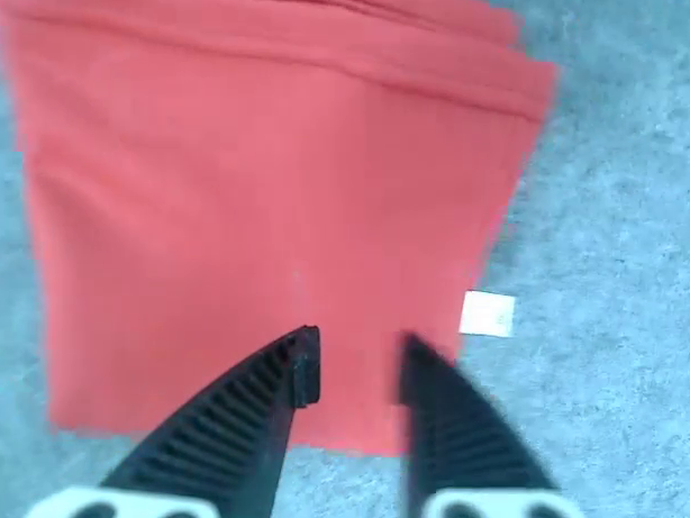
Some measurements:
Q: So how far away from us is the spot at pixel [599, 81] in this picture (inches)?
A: 7.0in.
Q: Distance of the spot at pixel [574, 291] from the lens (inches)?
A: 7.9in.
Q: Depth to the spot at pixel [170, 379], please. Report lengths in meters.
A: 0.200m.
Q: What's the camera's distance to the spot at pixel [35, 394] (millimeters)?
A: 198mm.
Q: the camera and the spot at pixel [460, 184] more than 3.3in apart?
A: Yes.
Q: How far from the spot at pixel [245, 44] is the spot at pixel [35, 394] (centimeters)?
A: 15.3cm.
